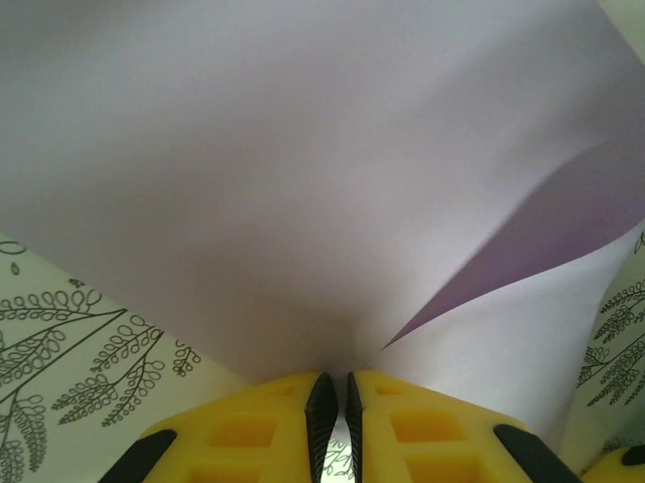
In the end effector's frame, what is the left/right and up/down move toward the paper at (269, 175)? Shift 13mm to the left and 50mm up.
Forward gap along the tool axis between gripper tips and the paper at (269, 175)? That'd be 5mm.
